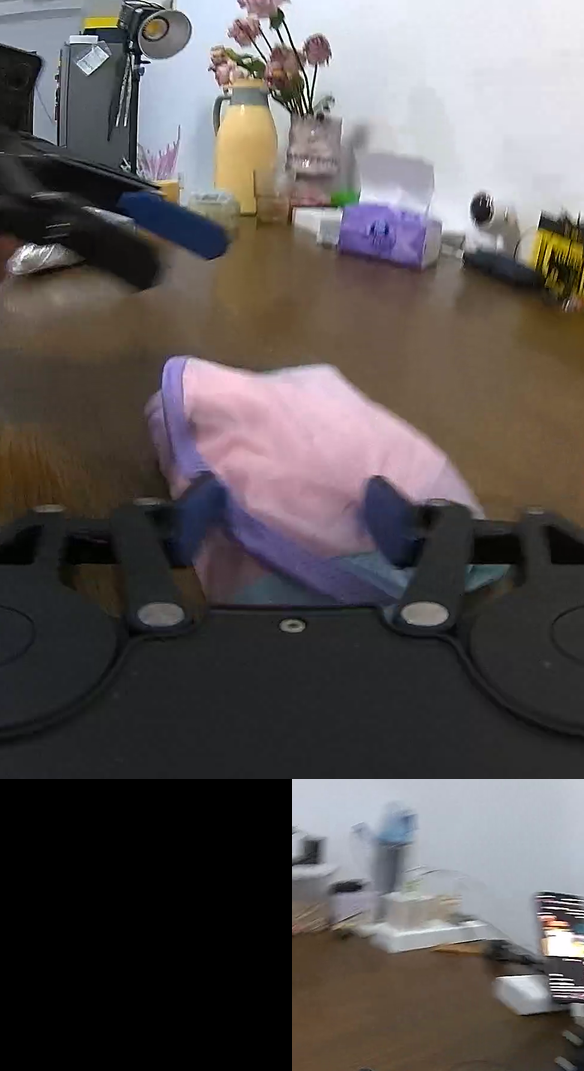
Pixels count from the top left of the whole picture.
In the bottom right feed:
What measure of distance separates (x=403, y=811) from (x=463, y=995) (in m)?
0.444

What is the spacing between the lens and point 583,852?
3.983 feet

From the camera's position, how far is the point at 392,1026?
40.0cm

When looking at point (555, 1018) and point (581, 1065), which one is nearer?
point (581, 1065)

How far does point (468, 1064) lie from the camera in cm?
34.4

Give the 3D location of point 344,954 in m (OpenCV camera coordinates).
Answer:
(-0.147, 0.044, 0.600)

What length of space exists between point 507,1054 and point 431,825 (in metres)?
0.651

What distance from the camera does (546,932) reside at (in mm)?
479

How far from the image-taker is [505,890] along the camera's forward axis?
1096 millimetres

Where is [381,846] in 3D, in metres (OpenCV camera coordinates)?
(-0.118, -0.168, 0.808)

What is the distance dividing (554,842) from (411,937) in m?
0.718

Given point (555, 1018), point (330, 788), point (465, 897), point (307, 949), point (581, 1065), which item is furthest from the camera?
point (465, 897)

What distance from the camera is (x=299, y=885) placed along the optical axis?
26.04 inches

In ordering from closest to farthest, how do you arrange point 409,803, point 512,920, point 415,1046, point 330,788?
point 415,1046
point 330,788
point 409,803
point 512,920

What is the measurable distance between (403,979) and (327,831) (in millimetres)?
396

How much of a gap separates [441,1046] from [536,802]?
906 mm

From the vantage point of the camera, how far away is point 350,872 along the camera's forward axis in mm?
814

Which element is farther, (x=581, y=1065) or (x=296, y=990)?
(x=296, y=990)

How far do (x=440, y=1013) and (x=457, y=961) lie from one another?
0.189m

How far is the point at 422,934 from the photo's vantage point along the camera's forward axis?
661 millimetres

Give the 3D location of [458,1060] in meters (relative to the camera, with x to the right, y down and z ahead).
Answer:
(0.019, 0.126, 0.348)

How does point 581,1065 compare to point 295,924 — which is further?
point 295,924

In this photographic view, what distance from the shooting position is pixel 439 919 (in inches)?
28.65
